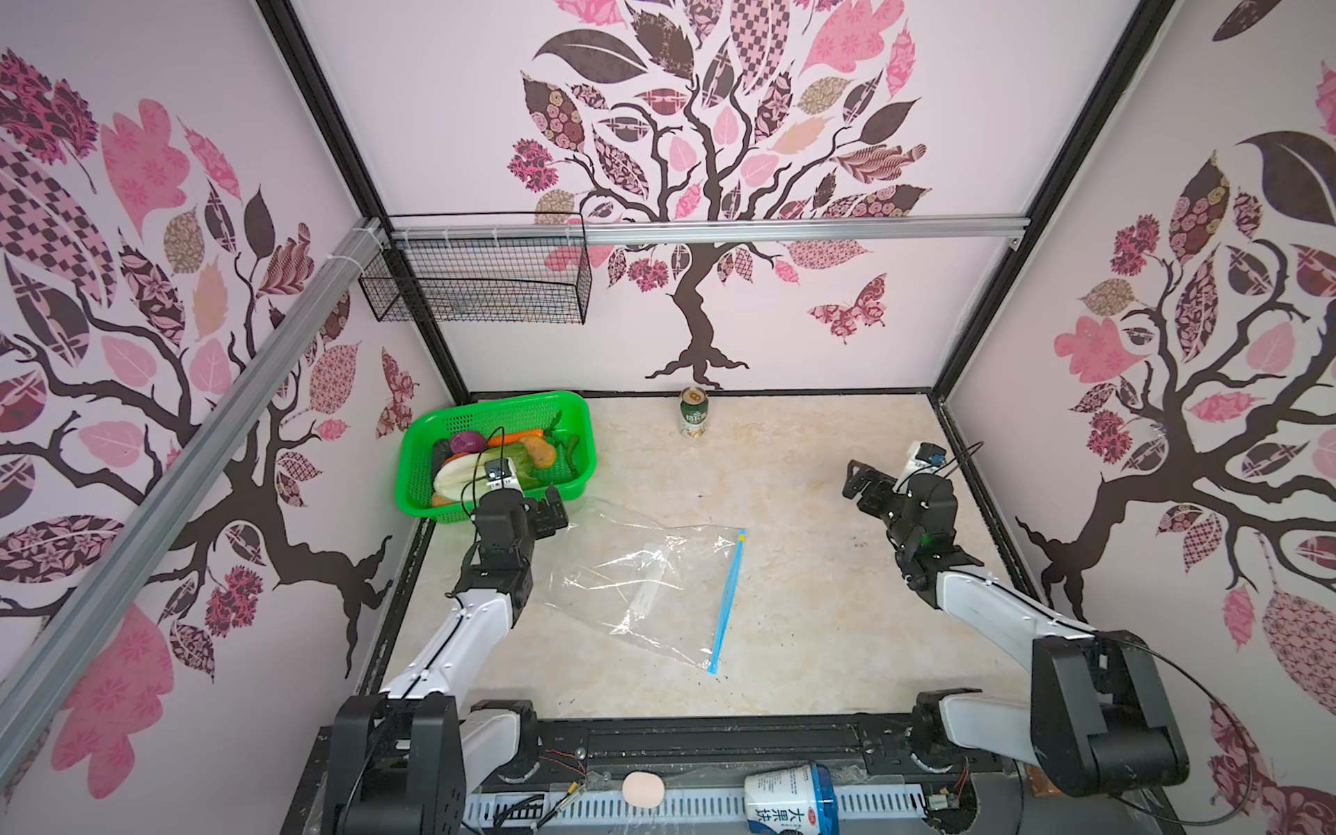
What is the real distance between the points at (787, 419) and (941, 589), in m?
0.614
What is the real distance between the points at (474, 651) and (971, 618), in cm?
55.7
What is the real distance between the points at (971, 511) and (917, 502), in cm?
44.2
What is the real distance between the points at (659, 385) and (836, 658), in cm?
71.9
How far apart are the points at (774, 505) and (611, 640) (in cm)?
42.6
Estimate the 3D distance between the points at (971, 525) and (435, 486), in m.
1.044
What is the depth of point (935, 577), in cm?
63.7
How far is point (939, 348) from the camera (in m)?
1.203
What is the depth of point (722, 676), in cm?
83.3
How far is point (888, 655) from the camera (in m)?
0.856
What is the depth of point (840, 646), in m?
0.872
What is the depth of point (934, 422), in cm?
118.3
